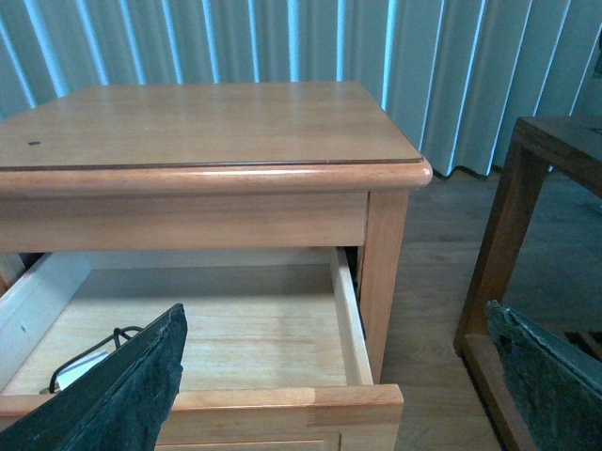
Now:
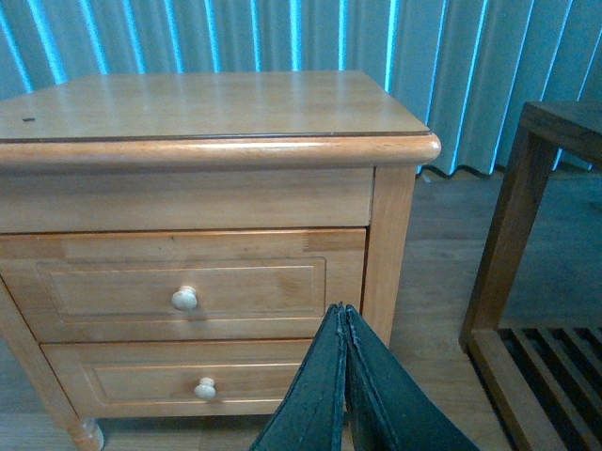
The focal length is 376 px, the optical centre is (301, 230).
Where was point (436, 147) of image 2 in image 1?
[428, 173]
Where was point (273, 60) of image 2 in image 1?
[271, 62]
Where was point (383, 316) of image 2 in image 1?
[378, 328]
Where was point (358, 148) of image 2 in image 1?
[353, 175]
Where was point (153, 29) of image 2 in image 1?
[152, 32]
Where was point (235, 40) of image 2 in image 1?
[234, 43]
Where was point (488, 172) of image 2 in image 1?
[485, 173]
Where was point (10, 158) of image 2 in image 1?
[19, 185]
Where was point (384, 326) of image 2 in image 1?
[378, 338]
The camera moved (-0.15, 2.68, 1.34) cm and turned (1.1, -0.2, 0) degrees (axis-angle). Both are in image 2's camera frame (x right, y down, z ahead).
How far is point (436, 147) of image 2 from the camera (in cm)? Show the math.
Match in image 1: (428, 173)
Lens distortion: small
Without the rotation = (428, 173) rotated by (-1.1, 0.2, 0) degrees = (429, 180)
Parallax in y = 180 - 147 = 33 px
Pixels from centre = 180 - 230 = -50 px
Depth = (focal length * move down - pixels from centre * move ahead) / parallax = (376 * 2.68 - (-50) * 1.34) / 33 = (1007.68 - (-67)) / 33 = 1074.68 / 33 = 32.6 cm
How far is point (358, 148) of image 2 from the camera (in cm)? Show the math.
Match in image 1: (353, 175)
Lens distortion: small
Without the rotation = (353, 175) rotated by (-1.1, 0.2, 0) degrees = (354, 182)
Parallax in y = 182 - 148 = 34 px
Pixels from centre = 182 - 230 = -48 px
Depth = (focal length * move down - pixels from centre * move ahead) / parallax = (376 * 2.68 - (-48) * 1.34) / 34 = (1007.68 - (-64.32)) / 34 = 1072 / 34 = 31.5 cm
